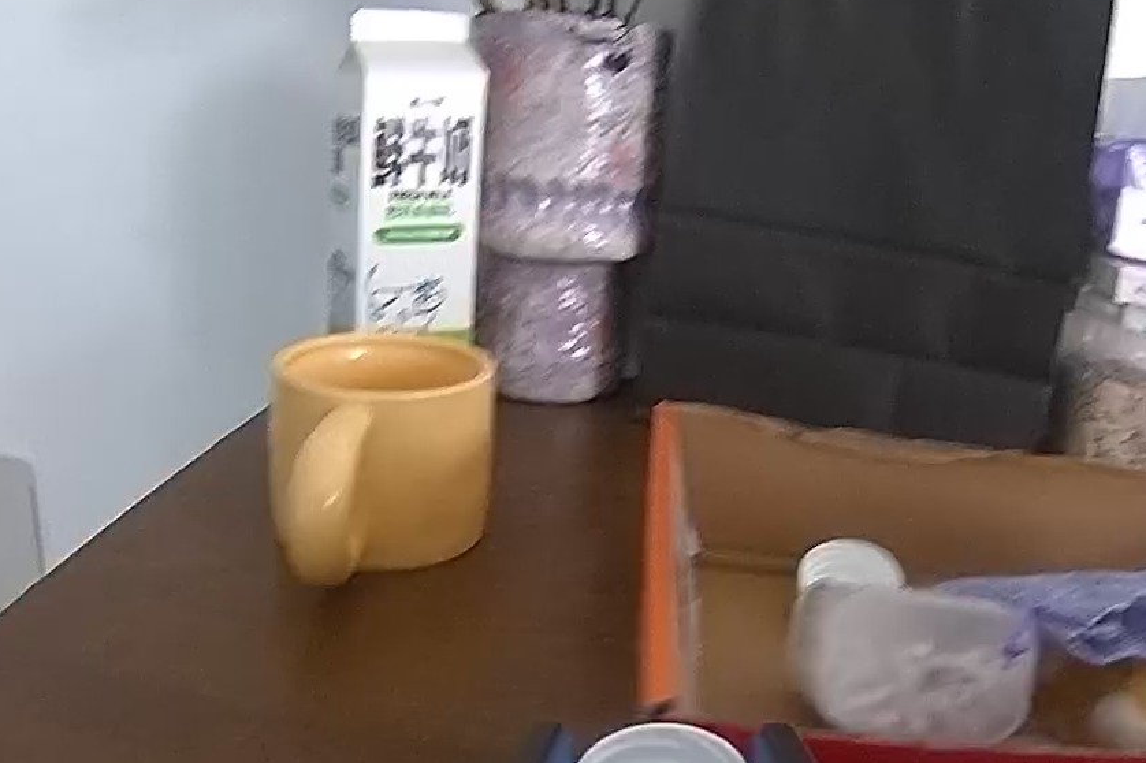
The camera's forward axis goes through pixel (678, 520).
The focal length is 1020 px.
(1) What are the coordinates, in mm, of the yellow mug in a camera-centered frame with axes x right, y up, z backward?
Solution: [-108, 8, -383]
